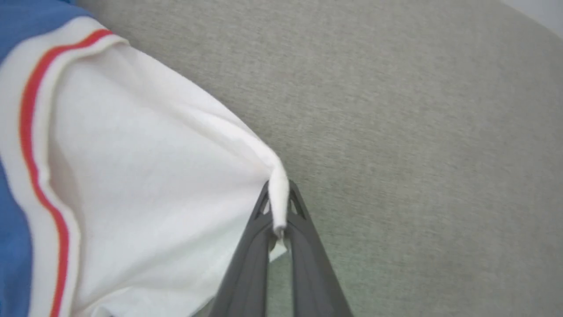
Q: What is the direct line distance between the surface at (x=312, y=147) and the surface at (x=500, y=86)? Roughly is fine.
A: 19 cm
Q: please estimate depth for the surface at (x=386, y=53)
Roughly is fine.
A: 16 cm
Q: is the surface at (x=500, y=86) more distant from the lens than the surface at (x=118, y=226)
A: yes
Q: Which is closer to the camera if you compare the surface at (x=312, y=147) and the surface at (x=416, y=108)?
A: the surface at (x=312, y=147)
